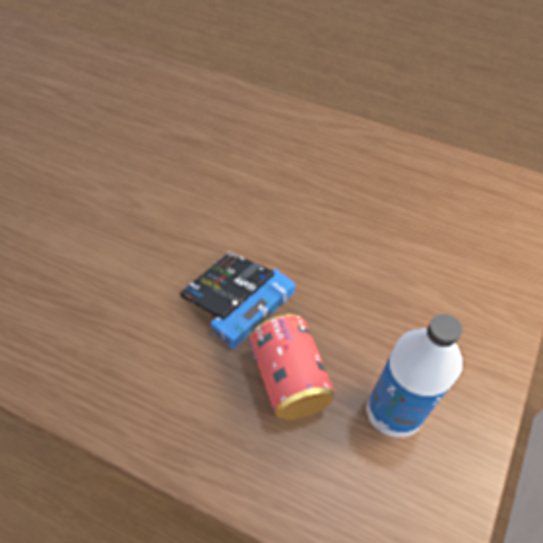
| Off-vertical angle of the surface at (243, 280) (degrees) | 72 deg |
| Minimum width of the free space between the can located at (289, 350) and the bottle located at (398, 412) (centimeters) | 4.6 centimetres |
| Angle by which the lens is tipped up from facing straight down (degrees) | 37 deg |
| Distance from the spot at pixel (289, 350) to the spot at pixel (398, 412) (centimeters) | 13.9 centimetres |
